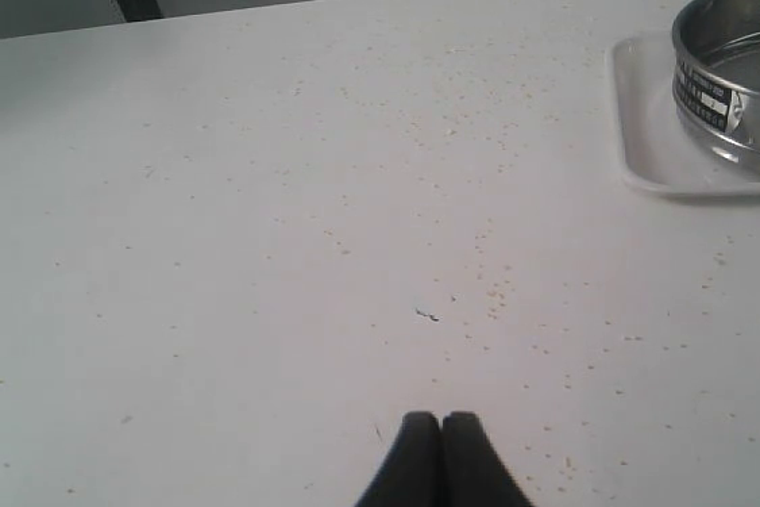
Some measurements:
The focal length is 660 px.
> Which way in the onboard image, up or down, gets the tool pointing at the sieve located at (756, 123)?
up
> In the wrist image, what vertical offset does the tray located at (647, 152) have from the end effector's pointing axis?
4 mm up
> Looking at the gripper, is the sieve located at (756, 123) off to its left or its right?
right
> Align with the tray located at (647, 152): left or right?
right
